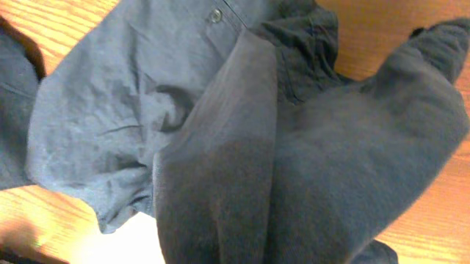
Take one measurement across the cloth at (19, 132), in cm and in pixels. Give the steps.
Physical size: about 24.4 cm
Edges: (19, 43), (19, 186)
Apparent size = 186 - 43 = 143 px
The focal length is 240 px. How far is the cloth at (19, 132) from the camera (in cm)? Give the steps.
Distance = focal length * physical size / apparent size = 240 * 24.4 / 143 = 41.0 cm
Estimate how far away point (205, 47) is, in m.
0.335
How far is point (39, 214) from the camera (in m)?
0.432
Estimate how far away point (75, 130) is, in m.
0.371
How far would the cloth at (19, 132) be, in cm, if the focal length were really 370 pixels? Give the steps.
Distance = focal length * physical size / apparent size = 370 * 24.4 / 143 = 63.1 cm
